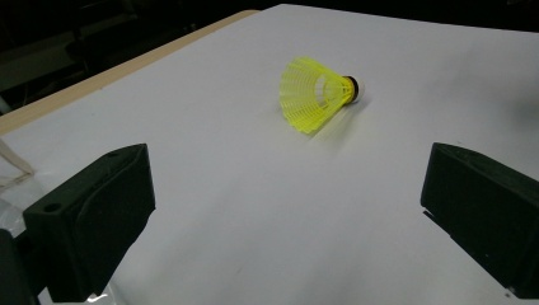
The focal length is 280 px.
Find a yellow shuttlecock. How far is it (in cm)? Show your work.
Pixel: (317, 92)
Edge pixels: (301, 131), (329, 70)
Apparent size = sqrt((329 - 301)^2 + (131 - 70)^2) = 67 px
Actual size: about 6.0 cm
Depth = focal length * actual size / apparent size = 280 * 6.0 / 67 = 25.1 cm
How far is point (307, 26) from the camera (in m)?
0.45
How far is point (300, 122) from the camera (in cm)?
26.4
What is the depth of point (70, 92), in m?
0.34
